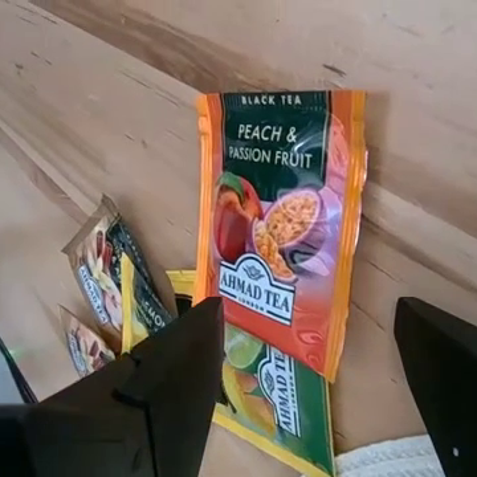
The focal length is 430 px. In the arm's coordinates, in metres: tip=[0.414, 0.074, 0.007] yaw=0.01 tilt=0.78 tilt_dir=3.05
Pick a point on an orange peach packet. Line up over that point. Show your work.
Orange peach packet: pixel (277, 239)
Where the gripper would land: (338, 302)
Error right in the image ≈ -0.020 m
Error up in the image ≈ 0.014 m
Image right, in the arm's axes = (cos(yaw), sin(yaw)) = (cos(0.01), sin(0.01)) = (1.000, 0.010)
Image up, in the arm's axes = (-sin(yaw), cos(yaw)) = (-0.010, 1.000)
Move = error right × image right + error up × image up = -0.020 × (1.000, 0.010) + 0.014 × (-0.010, 1.000) = (-0.020, 0.014) m
New position = tip + move = (0.414, 0.074) + (-0.020, 0.014) = (0.394, 0.088) m
Distance to move = √((-0.020)² + 0.014²) = 0.024 m
Already lined up (within 0.02 m)? 0.024 ≥ 0.02, so no
